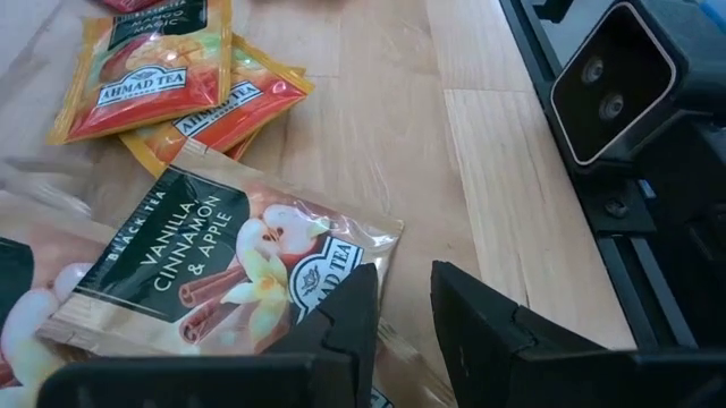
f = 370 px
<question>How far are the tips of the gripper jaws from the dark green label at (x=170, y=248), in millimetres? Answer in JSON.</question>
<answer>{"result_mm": 63}</answer>
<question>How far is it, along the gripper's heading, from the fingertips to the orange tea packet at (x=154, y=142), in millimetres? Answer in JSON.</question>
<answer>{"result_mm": 15}</answer>
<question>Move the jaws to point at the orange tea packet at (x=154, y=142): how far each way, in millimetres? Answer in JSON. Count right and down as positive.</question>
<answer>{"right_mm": -75, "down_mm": -36}</answer>
